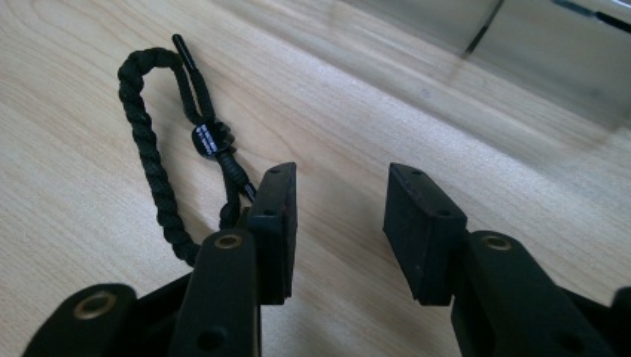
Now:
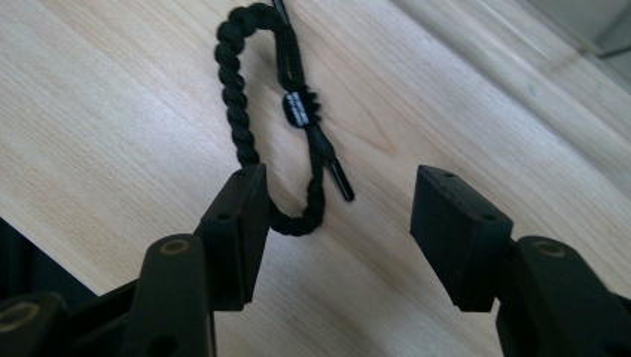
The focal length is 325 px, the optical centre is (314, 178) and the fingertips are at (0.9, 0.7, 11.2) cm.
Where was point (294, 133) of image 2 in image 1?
[210, 166]
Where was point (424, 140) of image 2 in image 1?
[337, 154]
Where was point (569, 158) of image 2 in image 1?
[480, 149]
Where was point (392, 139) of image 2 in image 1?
[305, 157]
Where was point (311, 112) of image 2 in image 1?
[220, 141]
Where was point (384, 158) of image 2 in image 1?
[300, 177]
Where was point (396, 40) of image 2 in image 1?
[295, 70]
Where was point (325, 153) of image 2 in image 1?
[236, 178]
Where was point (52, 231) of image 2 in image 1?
out of view
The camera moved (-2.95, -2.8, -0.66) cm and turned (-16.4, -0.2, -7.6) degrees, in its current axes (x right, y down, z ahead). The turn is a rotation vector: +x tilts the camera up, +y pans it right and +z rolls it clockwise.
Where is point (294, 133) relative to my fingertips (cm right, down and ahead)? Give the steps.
In image 1: (210, 166)
Lens distortion: small
With the camera's turn undone = (210, 166) rotated by (16.4, 0.2, 7.6) degrees = (214, 55)
Parallax in x = 214 - 294 = -80 px
Pixels from centre = 214 - 314 = -100 px
Depth = (focal length * move right - pixels from centre * move ahead) / parallax = (325 * (-2.95) - (-100) * (-0.66)) / (-80) = (-958.75 - 66) / (-80) = -1024.75 / (-80) = 12.8 cm
Right of the camera = (x - centre x) * depth / focal length = (294 - 314) * 12.8 / 325 = -0.8 cm
Down from the camera = (y - centre y) * depth / focal length = (133 - 178) * 12.8 / 325 = -1.8 cm
From the fingertips = (right, down, depth) - fingertips = (-0.8, -1.8, 12.8) - (0.9, 0.7, 11.2) = (-1.7, -2.5, 1.6) cm
Would closing now pinch that exact spot? no
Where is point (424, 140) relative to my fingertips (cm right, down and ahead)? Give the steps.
In image 1: (337, 154)
Lens distortion: small
With the camera's turn undone = (337, 154) rotated by (16.4, 0.2, 7.6) degrees = (349, 60)
Parallax in y = 60 - 140 = -80 px
Pixels from centre = 60 - 178 = -118 px
Depth = (focal length * move down - pixels from centre * move ahead) / parallax = (325 * (-2.8) - (-118) * (-0.66)) / (-80) = (-910 - 77.88) / (-80) = -987.88 / (-80) = 12.3 cm
Right of the camera = (x - centre x) * depth / focal length = (424 - 314) * 12.3 / 325 = 4.2 cm
Down from the camera = (y - centre y) * depth / focal length = (140 - 178) * 12.3 / 325 = -1.4 cm
From the fingertips = (right, down, depth) - fingertips = (4.2, -1.4, 12.3) - (0.9, 0.7, 11.2) = (3.3, -2.1, 1.1) cm
Would closing now pinch that exact spot? no
